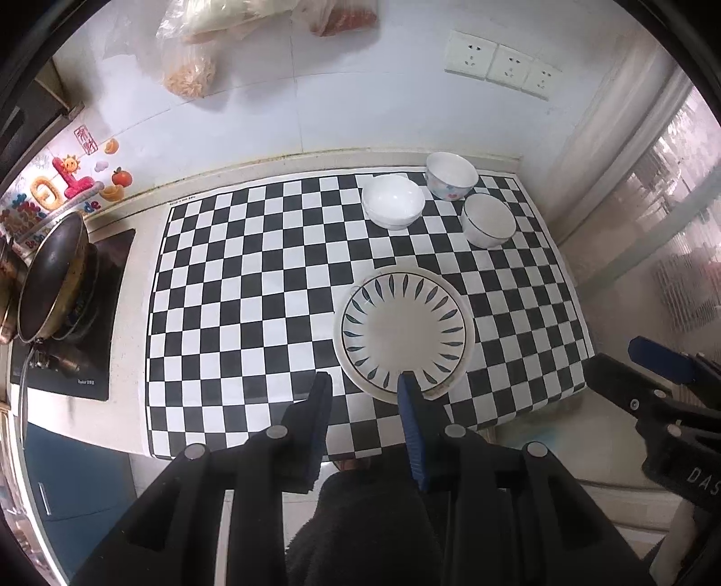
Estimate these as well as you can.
measured distance pixel x=249, y=365 to pixel x=316, y=124 (metres) ... 0.439
pixel x=592, y=266 depth (from camera) (metres) ... 0.491
depth order pixel x=267, y=207 vs pixel x=451, y=406 - farther ... pixel x=267, y=207
